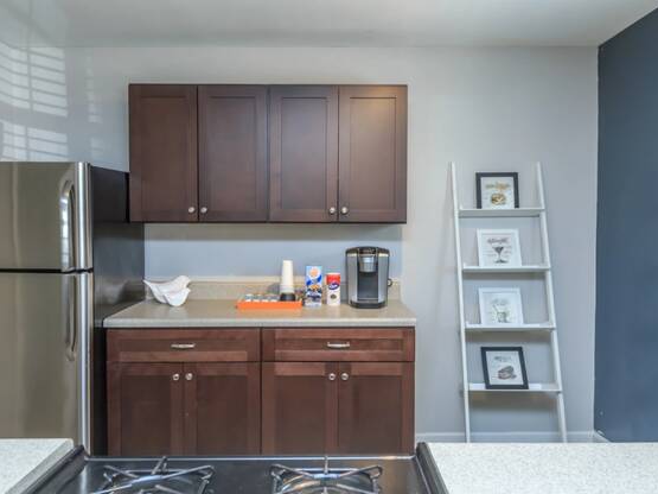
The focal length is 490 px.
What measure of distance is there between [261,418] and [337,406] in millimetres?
371

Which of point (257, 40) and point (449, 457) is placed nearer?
point (449, 457)

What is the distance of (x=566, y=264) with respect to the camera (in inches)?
117

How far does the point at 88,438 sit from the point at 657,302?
2757 mm

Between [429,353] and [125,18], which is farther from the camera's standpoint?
[429,353]

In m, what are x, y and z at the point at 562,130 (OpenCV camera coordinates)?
(1.40, -0.70, 2.94)

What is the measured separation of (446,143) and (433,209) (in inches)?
16.0

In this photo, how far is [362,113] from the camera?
8.55 feet

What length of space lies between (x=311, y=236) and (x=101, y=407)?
1423 millimetres

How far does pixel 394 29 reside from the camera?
2647mm

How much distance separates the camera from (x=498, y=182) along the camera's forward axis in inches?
115

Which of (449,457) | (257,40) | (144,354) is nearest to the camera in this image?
(449,457)

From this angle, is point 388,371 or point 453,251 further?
point 453,251

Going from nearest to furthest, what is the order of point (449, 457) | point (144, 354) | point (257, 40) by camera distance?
point (449, 457), point (144, 354), point (257, 40)

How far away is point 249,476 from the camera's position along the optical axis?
3.07 feet

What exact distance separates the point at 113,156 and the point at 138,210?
0.56m

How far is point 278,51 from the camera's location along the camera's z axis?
291cm

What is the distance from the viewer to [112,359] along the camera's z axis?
2.34 meters

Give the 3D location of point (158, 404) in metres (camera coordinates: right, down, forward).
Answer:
(-0.82, 0.76, 2.35)

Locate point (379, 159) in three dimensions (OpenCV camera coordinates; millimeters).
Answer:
(273, -466, 2617)

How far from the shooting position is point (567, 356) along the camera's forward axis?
2.98 m

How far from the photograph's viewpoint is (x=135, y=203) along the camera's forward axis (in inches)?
102

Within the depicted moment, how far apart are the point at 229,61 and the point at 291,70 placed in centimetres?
37
